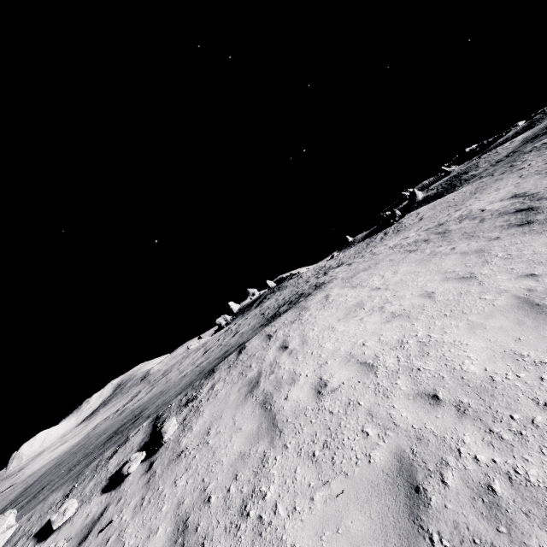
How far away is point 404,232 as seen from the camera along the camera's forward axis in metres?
26.0

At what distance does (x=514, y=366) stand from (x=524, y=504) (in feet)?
6.44

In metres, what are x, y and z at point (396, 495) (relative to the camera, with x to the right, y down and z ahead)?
(1.42, 2.56, 3.16)

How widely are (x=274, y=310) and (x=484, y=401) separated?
17506mm

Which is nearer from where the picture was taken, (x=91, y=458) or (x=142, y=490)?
(x=142, y=490)

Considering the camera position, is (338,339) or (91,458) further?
(91,458)

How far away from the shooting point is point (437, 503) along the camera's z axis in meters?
2.90

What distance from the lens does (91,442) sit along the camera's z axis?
13273 millimetres

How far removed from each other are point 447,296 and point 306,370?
3.98m

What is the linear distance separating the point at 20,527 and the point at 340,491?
25.6ft

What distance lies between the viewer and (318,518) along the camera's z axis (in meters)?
3.34

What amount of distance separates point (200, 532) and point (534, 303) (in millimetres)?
6740

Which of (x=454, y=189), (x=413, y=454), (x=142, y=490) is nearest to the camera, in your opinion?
(x=413, y=454)

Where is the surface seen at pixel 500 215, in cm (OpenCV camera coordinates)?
(959, -244, 1155)

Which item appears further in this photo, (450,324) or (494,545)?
(450,324)

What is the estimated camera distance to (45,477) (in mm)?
11469

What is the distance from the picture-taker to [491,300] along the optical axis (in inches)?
226

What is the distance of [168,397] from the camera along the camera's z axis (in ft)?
37.9

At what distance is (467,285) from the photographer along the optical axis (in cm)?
685

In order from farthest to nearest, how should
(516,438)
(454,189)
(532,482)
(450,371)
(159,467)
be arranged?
(454,189) → (159,467) → (450,371) → (516,438) → (532,482)

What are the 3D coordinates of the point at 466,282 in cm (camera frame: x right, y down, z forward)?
(496, 23, 704)

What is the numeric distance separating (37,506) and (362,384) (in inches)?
339

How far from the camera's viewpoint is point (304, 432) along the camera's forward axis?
4660 millimetres
